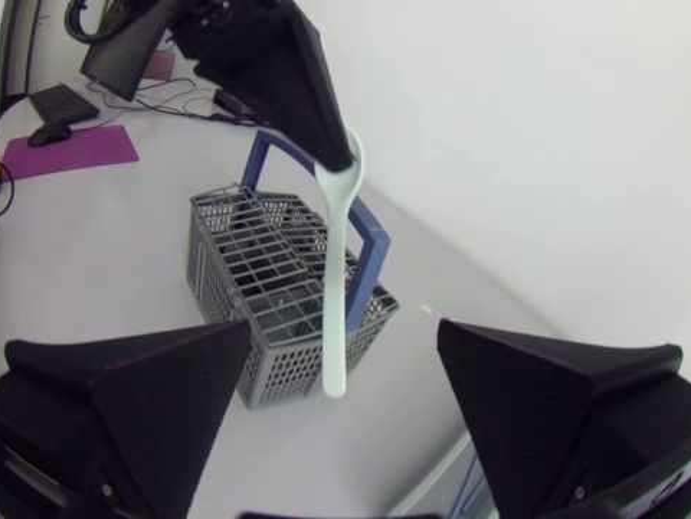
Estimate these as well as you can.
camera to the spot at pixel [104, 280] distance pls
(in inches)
13.3
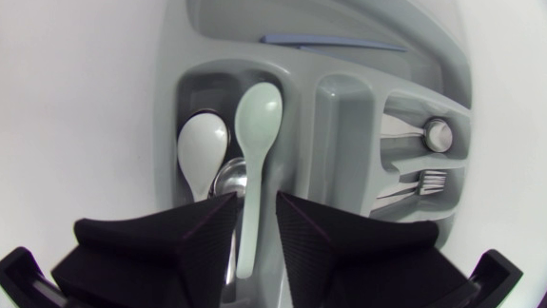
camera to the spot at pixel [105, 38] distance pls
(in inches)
3.3
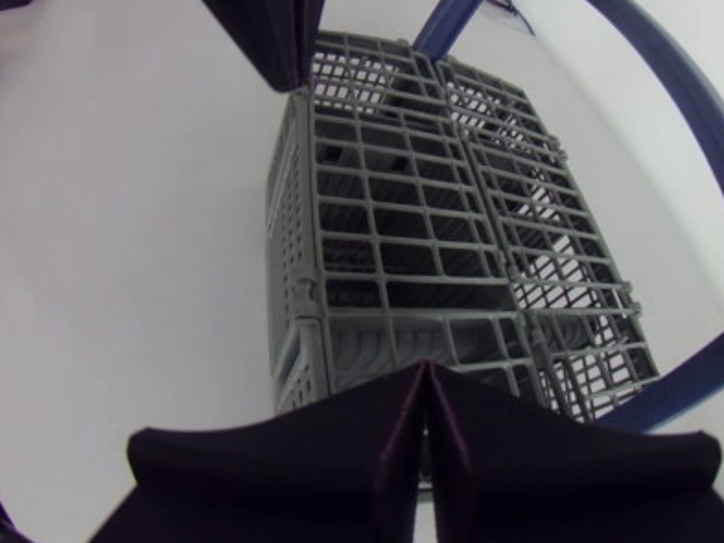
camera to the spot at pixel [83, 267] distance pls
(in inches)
8.4
